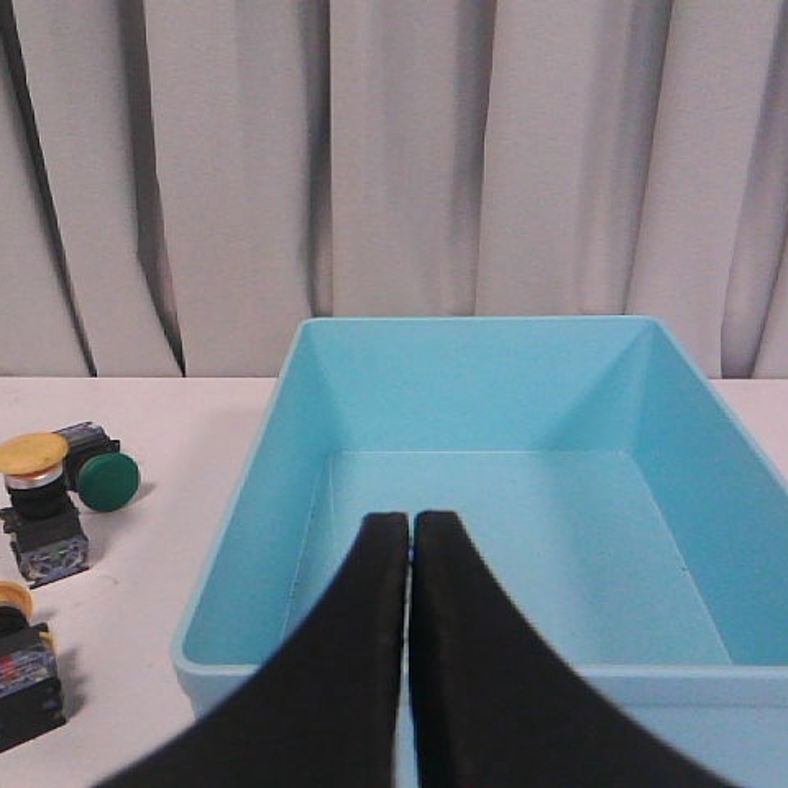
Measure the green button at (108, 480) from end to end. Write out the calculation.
True size ≈ 3.6 cm
Endpoints: (108, 453), (108, 509)
Size in the image = 509 − 453 = 56 px
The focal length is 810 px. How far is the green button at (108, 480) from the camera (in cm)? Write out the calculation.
Distance = focal length × true size ÷ size in the image = 810 × 3.6 ÷ 56 = 52.1 cm
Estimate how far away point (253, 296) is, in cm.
64.9
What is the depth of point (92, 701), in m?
0.38
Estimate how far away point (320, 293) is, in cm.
66.2
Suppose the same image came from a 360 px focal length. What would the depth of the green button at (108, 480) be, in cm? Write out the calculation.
Distance = focal length × true size ÷ size in the image = 360 × 3.6 ÷ 56 = 23.1 cm
